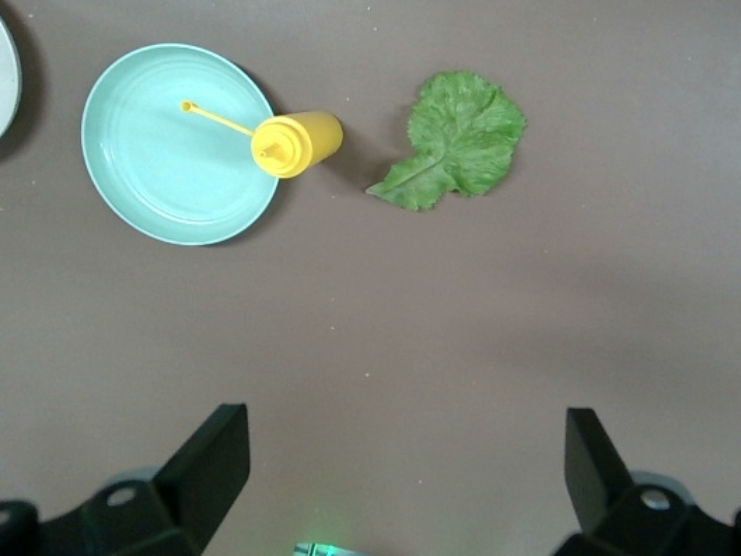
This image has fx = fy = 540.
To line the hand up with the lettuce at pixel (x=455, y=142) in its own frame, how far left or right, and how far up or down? right by 23 millimeters, up by 95 millimeters
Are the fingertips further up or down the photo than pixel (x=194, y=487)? up
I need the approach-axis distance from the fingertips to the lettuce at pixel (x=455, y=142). 394 millimeters
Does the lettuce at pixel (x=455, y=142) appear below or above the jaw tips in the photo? above
